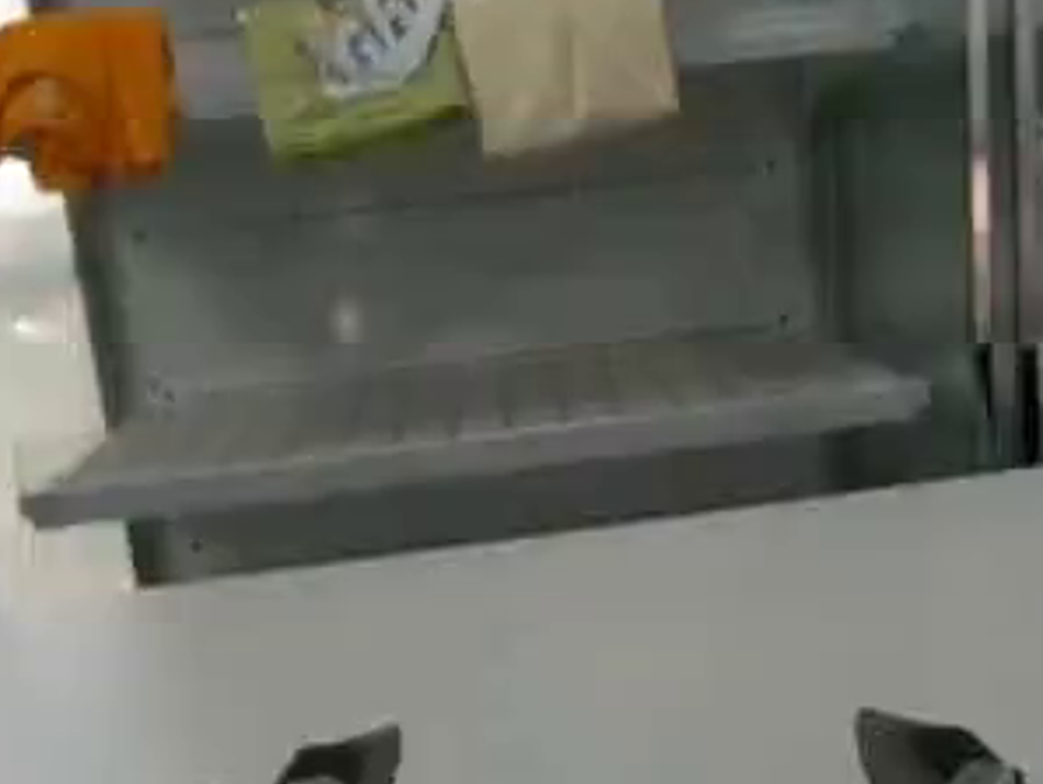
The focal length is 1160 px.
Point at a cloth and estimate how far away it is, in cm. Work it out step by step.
Position in the image: (71, 75)
Opposite edges: (66, 12), (66, 190)
Apparent span = 190 − 12 = 178 px
True span ≈ 15.5 cm
Distance = focal length × true span / apparent span = 1160 × 15.5 / 178 = 101.0 cm
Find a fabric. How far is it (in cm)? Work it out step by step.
Position in the image: (358, 64)
Opposite edges: (257, 86), (453, 45)
Apparent span = √((453 − 257)² + (86 − 45)²) = 200 px
True span ≈ 18.0 cm
Distance = focal length × true span / apparent span = 1160 × 18.0 / 200 = 104.4 cm
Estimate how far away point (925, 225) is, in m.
1.156
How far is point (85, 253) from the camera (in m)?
1.430
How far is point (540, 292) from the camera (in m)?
1.489
